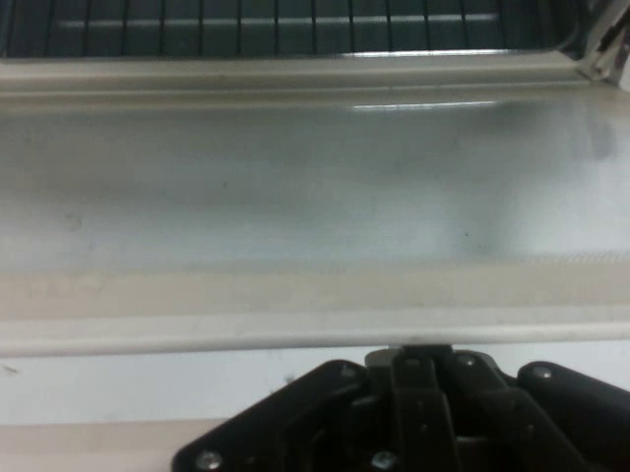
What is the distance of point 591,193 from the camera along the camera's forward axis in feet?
1.238

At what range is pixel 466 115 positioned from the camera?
0.393 metres

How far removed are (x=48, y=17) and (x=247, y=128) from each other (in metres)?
0.140

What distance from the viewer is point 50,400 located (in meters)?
0.337

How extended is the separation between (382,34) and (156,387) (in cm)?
25.4

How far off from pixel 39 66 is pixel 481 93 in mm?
278

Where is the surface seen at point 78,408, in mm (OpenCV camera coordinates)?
(-133, 97, 337)

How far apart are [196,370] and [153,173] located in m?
0.126

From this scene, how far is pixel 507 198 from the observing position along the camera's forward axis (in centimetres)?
37.5

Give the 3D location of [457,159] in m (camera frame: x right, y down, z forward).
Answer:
(0.091, -0.049, 0.383)

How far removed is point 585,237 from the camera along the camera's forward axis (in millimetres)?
368

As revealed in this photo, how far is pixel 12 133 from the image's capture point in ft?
1.255

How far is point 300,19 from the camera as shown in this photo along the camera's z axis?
381 mm

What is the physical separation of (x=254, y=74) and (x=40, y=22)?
0.447 feet

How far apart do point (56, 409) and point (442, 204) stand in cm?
25.6

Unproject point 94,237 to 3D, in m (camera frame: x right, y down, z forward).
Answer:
(-0.134, 0.001, 0.362)

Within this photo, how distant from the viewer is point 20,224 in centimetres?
36.3

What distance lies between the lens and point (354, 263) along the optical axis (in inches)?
14.15
